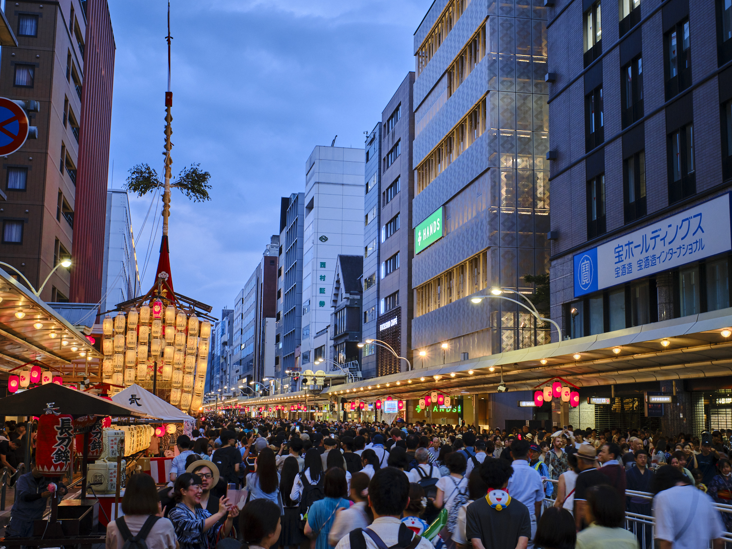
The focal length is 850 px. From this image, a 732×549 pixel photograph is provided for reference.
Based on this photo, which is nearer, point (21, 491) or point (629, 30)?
point (21, 491)

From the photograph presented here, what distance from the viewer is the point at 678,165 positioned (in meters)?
30.1

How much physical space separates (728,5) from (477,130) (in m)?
23.1

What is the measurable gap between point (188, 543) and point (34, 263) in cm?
4547

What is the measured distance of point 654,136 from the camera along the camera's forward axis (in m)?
31.5

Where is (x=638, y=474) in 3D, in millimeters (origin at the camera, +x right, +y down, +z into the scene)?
(3615, 2656, 11316)

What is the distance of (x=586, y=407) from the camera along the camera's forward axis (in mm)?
36651

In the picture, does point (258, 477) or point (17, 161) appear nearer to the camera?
point (258, 477)

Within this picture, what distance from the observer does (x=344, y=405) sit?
6780cm

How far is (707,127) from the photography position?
28.1m

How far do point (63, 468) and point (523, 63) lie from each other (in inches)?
1609

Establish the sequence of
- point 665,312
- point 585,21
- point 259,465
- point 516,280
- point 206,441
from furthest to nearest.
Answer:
point 516,280 > point 585,21 > point 665,312 > point 206,441 > point 259,465

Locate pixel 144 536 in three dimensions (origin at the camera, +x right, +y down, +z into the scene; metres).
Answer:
(-1.57, 1.85, 6.04)

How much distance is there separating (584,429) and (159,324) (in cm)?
1738

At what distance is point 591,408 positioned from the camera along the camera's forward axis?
36213 mm

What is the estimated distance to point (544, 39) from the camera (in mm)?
48081

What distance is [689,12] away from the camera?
2945 centimetres

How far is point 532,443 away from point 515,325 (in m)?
24.9

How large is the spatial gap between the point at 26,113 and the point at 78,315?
1777 inches

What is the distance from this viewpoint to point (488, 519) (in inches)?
259

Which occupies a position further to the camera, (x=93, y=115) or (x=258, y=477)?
(x=93, y=115)

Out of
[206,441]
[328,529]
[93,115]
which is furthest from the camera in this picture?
[93,115]

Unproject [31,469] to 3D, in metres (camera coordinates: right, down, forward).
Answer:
(-4.75, 2.77, 12.11)
